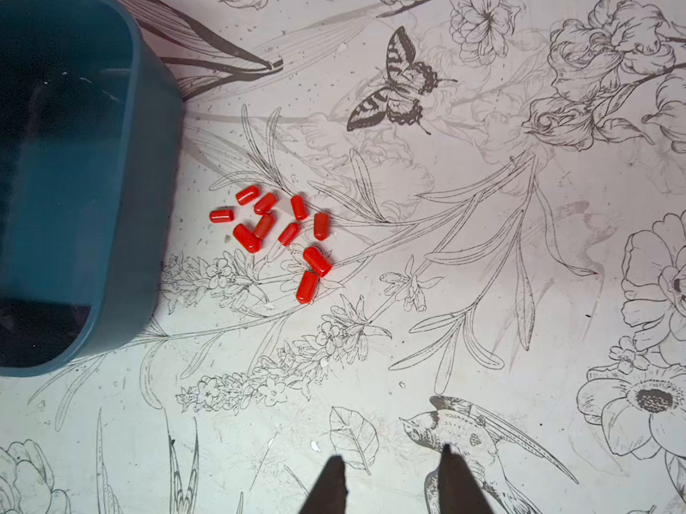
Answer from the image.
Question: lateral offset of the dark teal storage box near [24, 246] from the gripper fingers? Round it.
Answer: It comes to 31 cm to the left.

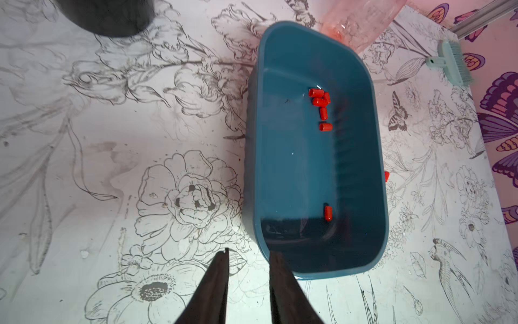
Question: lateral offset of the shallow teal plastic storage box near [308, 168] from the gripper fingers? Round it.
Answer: It comes to 8 cm to the right.

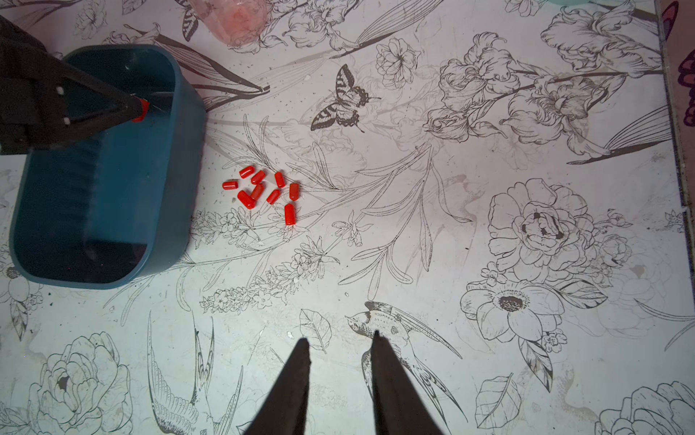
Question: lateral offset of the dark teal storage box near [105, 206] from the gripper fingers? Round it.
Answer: It comes to 31 cm to the left.

